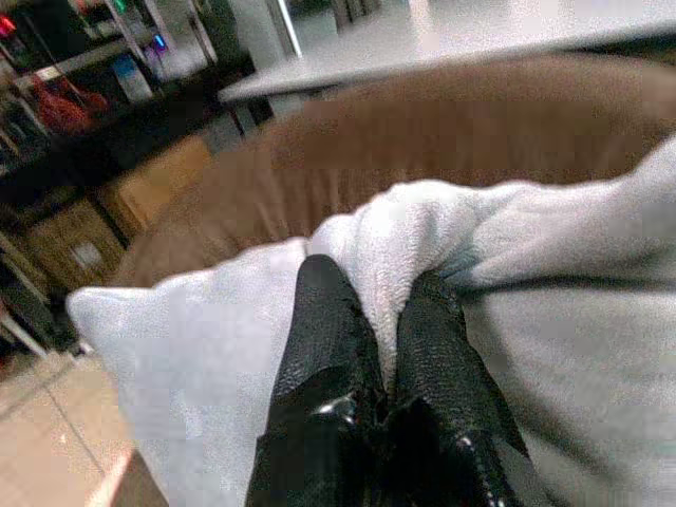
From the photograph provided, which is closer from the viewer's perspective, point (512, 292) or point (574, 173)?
point (512, 292)

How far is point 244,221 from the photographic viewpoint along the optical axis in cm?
63.7

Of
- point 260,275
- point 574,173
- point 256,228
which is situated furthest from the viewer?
point 256,228

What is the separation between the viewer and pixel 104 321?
0.170 metres

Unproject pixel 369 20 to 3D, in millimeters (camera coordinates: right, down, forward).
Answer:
(92, -654, 1223)

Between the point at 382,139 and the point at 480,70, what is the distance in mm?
139

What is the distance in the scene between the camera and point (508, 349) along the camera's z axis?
8.9cm

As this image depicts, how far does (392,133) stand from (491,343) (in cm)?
48.1

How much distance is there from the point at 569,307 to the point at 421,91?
0.499 meters

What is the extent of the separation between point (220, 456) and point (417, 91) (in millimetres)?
514

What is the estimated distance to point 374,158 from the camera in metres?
0.556

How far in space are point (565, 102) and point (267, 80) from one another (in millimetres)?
689

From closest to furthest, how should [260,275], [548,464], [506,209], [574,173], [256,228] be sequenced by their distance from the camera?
[548,464], [506,209], [260,275], [574,173], [256,228]

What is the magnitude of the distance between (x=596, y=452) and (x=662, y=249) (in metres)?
0.036

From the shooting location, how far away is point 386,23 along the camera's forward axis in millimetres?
1059

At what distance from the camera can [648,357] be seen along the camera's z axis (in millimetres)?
72

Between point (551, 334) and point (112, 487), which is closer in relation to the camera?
point (551, 334)

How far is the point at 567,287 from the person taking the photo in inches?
3.16

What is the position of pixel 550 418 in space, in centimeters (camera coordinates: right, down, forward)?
(4.0, 3.1, 7.9)

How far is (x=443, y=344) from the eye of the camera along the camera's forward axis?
64mm

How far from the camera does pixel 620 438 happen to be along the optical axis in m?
0.071

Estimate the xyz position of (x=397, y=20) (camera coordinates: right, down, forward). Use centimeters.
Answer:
(14.8, -55.8, 104.3)

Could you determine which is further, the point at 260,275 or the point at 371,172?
the point at 371,172
